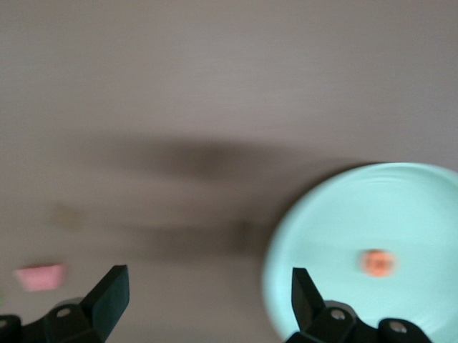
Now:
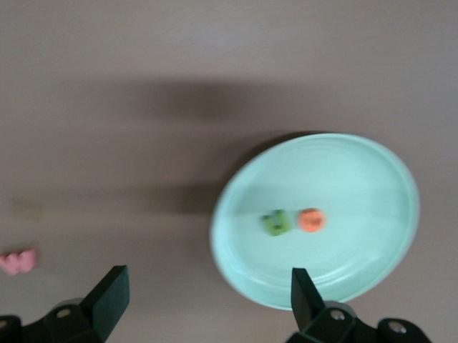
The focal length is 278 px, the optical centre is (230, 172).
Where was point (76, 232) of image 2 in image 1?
[112, 248]
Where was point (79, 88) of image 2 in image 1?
[150, 91]
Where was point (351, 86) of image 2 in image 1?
[433, 117]
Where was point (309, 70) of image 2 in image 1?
[389, 96]
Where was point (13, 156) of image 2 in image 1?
[66, 155]
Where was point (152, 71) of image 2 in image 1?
[228, 81]
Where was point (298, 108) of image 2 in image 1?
[374, 135]
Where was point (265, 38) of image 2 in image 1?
[348, 60]
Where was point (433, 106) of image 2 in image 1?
out of view
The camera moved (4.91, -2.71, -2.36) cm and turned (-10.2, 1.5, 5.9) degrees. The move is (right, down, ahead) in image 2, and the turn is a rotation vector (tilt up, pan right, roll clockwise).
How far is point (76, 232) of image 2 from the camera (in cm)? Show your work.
In image 1: (112, 248)
Lens distortion: small
With the camera's turn undone = (112, 248) rotated by (10.2, -1.5, -5.9) degrees = (113, 209)
Shift in x = 113 − 76 = 37 px
Pixels from centre = 113 − 230 = -117 px
Depth = (focal length × move right − pixels from centre × move ahead) / shift = (278 × 4.91 − (-117) × (-2.36)) / 37 = (1364.98 − 276.12) / 37 = 1088.86 / 37 = 29.4 cm
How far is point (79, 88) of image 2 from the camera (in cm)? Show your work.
In image 1: (150, 91)
Lens distortion: small
With the camera's turn undone = (150, 91) rotated by (10.2, -1.5, -5.9) degrees = (125, 43)
Shift in x = 125 − 79 = 46 px
Pixels from centre = 125 − 230 = -105 px
Depth = (focal length × move right − pixels from centre × move ahead) / shift = (278 × 4.91 − (-105) × (-2.36)) / 46 = (1364.98 − 247.8) / 46 = 1117.18 / 46 = 24.3 cm
